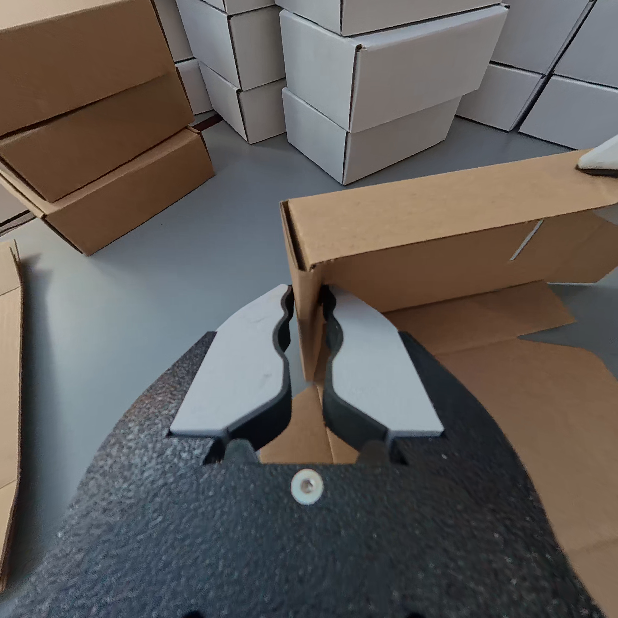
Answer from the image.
Out of the grey table near 150,300 and pixel 280,302, which is closer in?
(A) pixel 280,302
(B) the grey table near 150,300

(A) pixel 280,302

what depth is pixel 107,195 at
(A) 571 mm
(B) 928 mm
(C) 216 mm
(D) 351 mm

(C) 216 mm

is pixel 313,14 further away than 500 mm from cam
(A) Yes
(B) No

(B) No

how far past pixel 300,362 is pixel 398,110, depth-wise
(A) 46 mm
(B) 26 mm
(C) 14 mm
(D) 82 mm

(A) 46 mm

What's the camera's distance to pixel 555,442?
(A) 147 mm
(B) 313 mm
(C) 214 mm

(A) 147 mm

